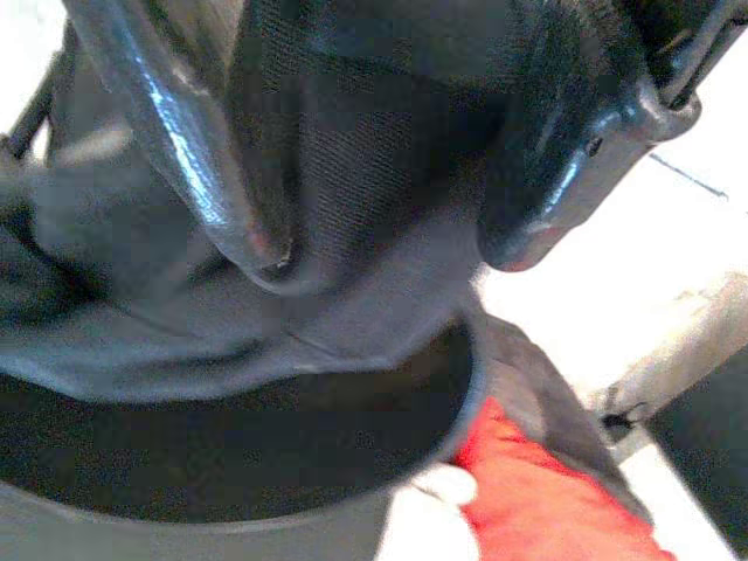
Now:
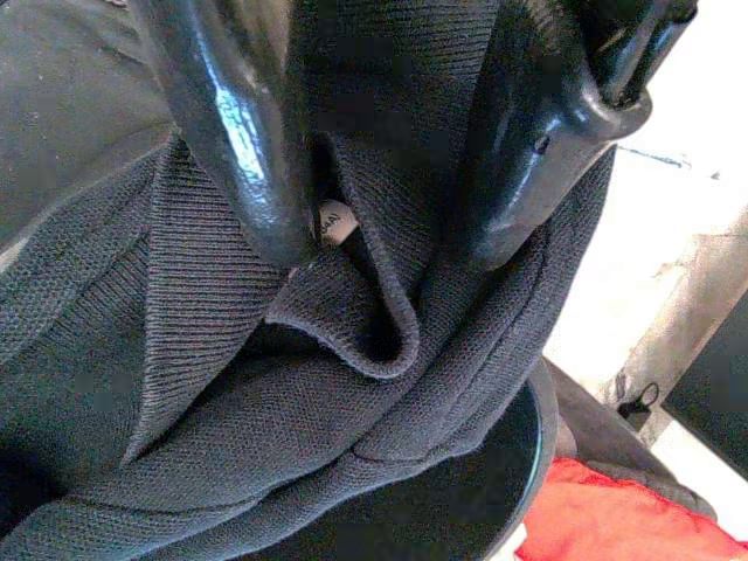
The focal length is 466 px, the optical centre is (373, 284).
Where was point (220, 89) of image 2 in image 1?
moved
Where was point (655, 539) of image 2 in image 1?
[587, 527]
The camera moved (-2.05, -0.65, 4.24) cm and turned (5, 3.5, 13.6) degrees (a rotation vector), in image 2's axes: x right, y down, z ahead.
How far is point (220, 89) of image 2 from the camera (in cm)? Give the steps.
Same point in image 1: it moved, so can't triangulate
Depth ≈ 5.2 cm
